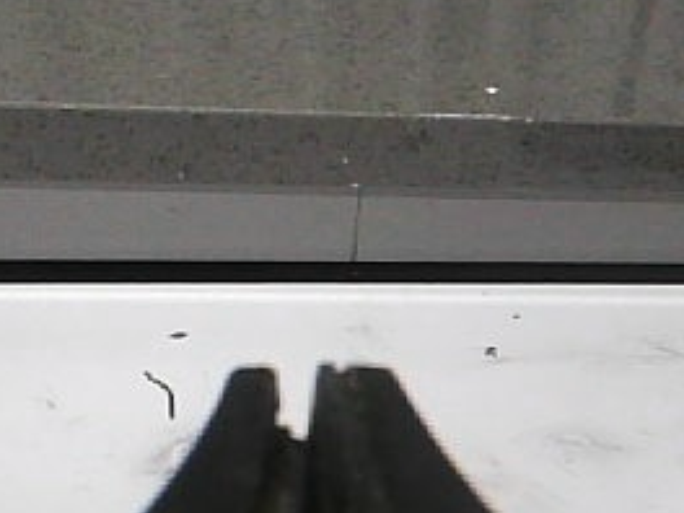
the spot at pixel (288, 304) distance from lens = 62.1cm
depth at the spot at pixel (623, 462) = 54.1cm
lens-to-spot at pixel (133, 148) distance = 58.4cm
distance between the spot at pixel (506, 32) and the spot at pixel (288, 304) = 20.2cm
